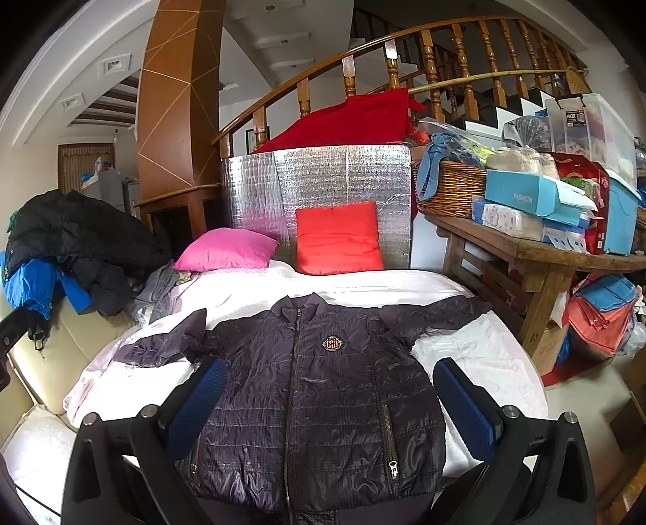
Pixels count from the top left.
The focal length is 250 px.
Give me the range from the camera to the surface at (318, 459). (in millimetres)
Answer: Roughly 320 millimetres from the viewpoint.
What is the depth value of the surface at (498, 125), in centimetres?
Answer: Somewhere near 104 centimetres.
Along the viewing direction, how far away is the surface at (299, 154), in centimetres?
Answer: Close to 116 centimetres.
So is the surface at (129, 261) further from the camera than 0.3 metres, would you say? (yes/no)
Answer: yes
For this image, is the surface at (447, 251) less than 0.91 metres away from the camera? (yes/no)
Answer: no
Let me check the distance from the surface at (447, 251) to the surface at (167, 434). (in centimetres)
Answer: Around 150 centimetres, point to point.
